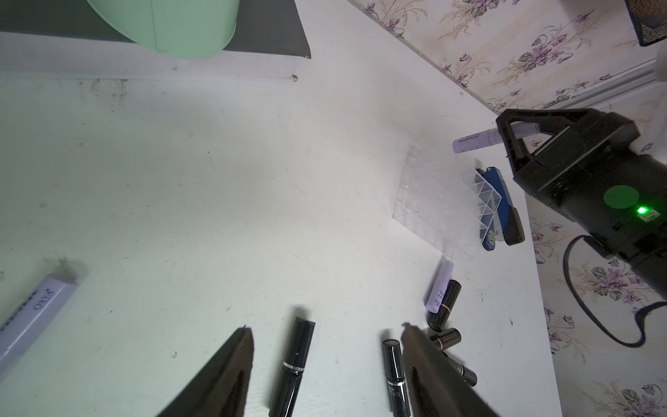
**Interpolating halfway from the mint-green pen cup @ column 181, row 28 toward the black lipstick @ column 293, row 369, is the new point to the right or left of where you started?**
Right

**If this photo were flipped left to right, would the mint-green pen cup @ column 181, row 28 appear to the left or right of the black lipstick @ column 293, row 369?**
Right

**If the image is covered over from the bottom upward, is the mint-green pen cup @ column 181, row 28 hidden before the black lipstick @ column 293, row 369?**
No

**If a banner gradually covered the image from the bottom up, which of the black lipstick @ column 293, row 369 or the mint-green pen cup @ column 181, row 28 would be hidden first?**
The black lipstick

